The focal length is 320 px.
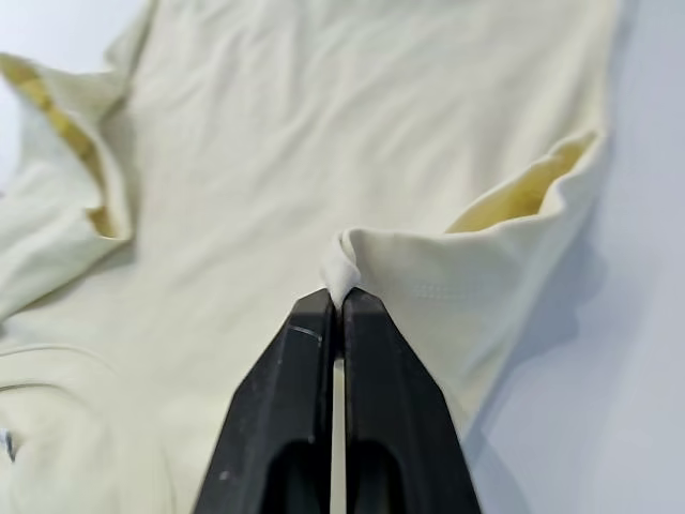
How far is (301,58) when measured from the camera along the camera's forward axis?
0.203 metres

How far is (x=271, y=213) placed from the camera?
162 millimetres

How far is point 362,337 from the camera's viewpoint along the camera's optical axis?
0.229ft

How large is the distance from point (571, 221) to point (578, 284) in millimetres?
24

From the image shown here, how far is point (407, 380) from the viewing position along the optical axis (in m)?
0.062

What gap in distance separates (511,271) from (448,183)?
0.176ft

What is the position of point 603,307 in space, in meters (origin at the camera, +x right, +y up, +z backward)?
(0.093, -0.011, -0.115)

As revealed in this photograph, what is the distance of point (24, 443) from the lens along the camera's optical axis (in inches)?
5.41

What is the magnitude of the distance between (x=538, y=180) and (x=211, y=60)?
0.716ft

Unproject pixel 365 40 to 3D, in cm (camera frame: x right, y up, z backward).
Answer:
(1.4, 14.2, -19.7)

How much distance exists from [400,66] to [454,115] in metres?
0.048

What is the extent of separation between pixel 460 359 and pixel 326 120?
141 millimetres

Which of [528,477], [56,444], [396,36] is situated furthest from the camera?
[396,36]

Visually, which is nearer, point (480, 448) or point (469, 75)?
point (480, 448)

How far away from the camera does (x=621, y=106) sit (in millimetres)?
144

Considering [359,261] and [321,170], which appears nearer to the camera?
[359,261]

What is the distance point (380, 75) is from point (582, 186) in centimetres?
12.0

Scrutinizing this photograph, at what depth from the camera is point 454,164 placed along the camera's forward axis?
152mm

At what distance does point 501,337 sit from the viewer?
0.112 meters

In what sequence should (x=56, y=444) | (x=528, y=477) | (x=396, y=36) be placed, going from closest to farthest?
(x=528, y=477)
(x=56, y=444)
(x=396, y=36)

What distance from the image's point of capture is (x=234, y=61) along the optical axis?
0.705 ft

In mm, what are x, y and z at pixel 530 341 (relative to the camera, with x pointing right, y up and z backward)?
(66, -23, -114)

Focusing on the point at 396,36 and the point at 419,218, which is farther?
the point at 396,36
